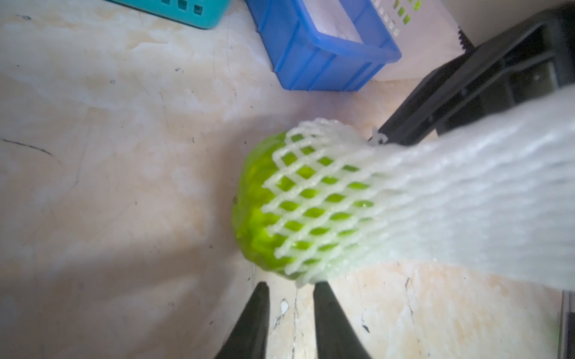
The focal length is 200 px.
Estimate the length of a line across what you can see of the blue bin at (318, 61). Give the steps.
Actual size ≈ 14.2 cm
Edge pixels: (264, 45), (396, 45)
Size in the image = 396 − 264 = 132 px
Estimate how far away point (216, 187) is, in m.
0.133
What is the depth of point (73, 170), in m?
0.102
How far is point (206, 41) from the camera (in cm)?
17.2
